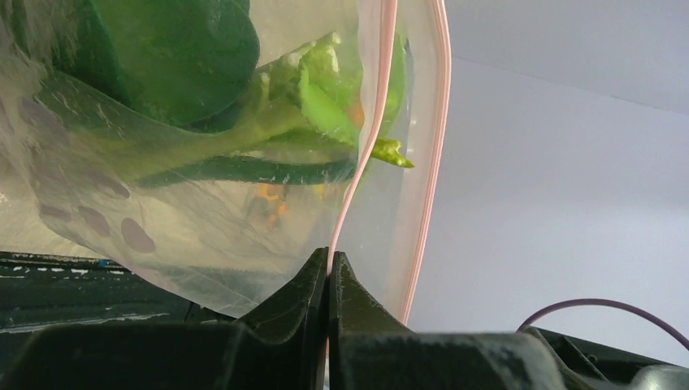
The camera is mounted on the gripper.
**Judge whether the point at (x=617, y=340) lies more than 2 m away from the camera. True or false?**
False.

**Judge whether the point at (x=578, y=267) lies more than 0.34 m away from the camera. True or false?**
True.

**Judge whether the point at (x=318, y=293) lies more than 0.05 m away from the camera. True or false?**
True.

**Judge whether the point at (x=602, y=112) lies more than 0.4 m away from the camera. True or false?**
True.

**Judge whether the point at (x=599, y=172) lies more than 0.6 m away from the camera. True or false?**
True.

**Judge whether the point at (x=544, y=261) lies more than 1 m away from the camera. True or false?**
False.

